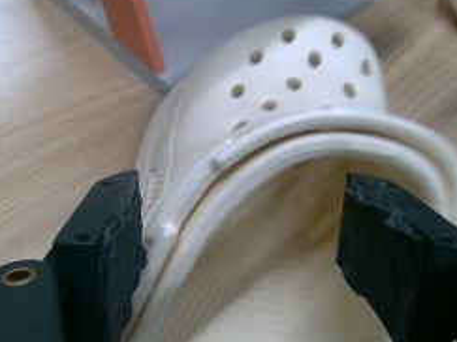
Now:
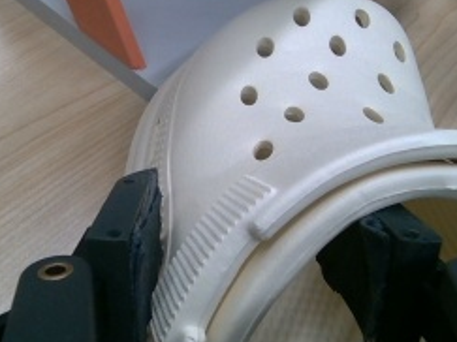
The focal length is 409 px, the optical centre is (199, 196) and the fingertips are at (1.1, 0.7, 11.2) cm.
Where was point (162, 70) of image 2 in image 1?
[179, 74]
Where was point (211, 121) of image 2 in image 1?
[206, 108]
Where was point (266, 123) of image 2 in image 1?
[247, 110]
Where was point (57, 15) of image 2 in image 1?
[97, 26]
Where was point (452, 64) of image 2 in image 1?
[439, 88]
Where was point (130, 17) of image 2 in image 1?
[156, 30]
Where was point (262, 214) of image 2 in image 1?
[221, 152]
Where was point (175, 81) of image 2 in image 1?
[185, 81]
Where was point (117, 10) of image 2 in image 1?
[145, 23]
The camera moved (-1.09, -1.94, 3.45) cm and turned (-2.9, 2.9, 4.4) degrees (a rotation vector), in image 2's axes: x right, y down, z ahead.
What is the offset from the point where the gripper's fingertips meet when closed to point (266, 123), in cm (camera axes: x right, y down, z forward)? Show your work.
In image 1: (247, 110)
Lens distortion: small
Without the rotation = (247, 110) rotated by (2.9, -2.9, -4.4) degrees = (219, 86)
Shift in x = 219 - 266 = -47 px
Pixels from centre = 219 - 199 = 20 px
Depth = (focal length * move right - pixels from centre * move ahead) / shift = (409 * (-1.09) - 20 * 3.45) / (-47) = (-445.81 - 69) / (-47) = -514.81 / (-47) = 11.0 cm
Right of the camera = (x - centre x) * depth / focal length = (266 - 199) * 11.0 / 409 = 1.8 cm
Down from the camera = (y - centre y) * depth / focal length = (123 - 196) * 11.0 / 409 = -2.0 cm
From the fingertips = (right, down, depth) - fingertips = (1.8, -2.0, 11.0) - (1.1, 0.7, 11.2) = (0.7, -2.7, -0.2) cm
Between the fingers? no
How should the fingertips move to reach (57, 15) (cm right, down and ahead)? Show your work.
In image 1: (97, 26)
Lens distortion: small
Without the rotation = (97, 26) rotated by (2.9, -2.9, -4.4) degrees = (58, 8)
Shift in y = 8 - 15 = -7 px, too small to triangulate
Estimated depth: about 20.1 cm
Right of the camera = (x - centre x) * depth / focal length = (57 - 199) * 20.1 / 409 = -7.0 cm
Down from the camera = (y - centre y) * depth / focal length = (15 - 196) * 20.1 / 409 = -8.9 cm
From the fingertips = (right, down, depth) - fingertips = (-7.0, -8.9, 20.1) - (1.1, 0.7, 11.2) = (-8.1, -9.6, 8.9) cm
Between the fingers? no
